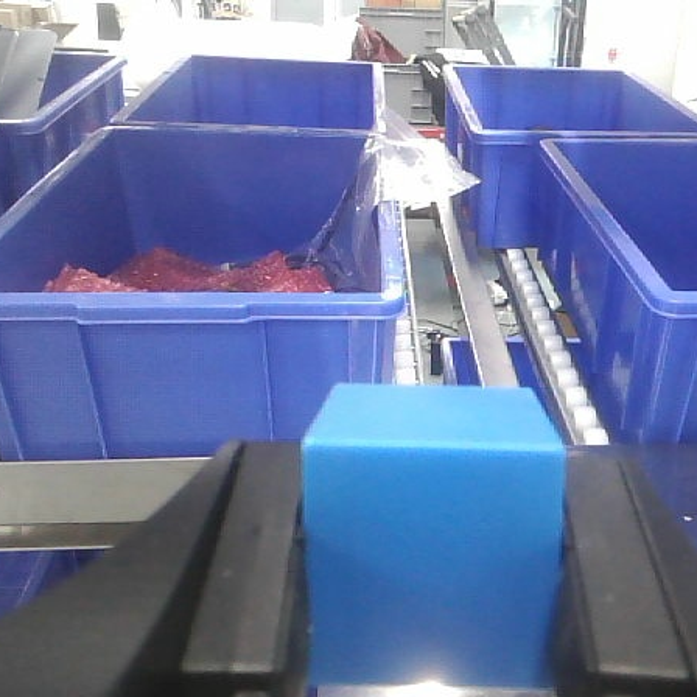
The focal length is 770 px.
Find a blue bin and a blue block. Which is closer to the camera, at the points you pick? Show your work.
Blue bin: at (80, 374), depth ≈ 59.6 cm
Blue block: at (433, 483), depth ≈ 9.3 cm
Depths: 9.3 < 59.6
Closer to the camera: blue block
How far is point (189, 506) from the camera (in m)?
0.096
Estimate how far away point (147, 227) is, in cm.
99.8
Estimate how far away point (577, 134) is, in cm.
102.7
